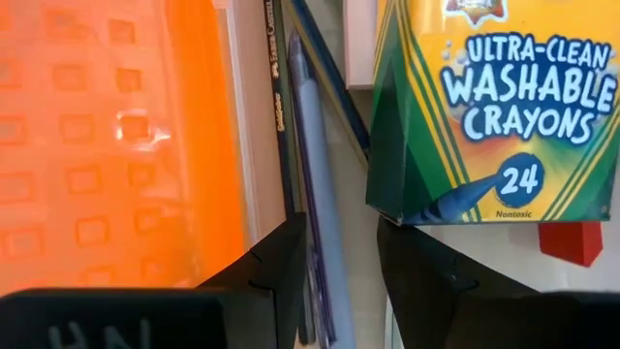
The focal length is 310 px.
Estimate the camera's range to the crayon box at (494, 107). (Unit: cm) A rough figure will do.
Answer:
8
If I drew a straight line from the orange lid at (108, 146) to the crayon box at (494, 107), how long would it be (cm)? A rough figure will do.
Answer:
13
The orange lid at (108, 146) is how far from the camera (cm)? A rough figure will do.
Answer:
12
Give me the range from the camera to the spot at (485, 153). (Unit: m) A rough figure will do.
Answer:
0.08
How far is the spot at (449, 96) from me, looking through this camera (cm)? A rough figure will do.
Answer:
8
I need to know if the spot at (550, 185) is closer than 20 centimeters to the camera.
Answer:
Yep
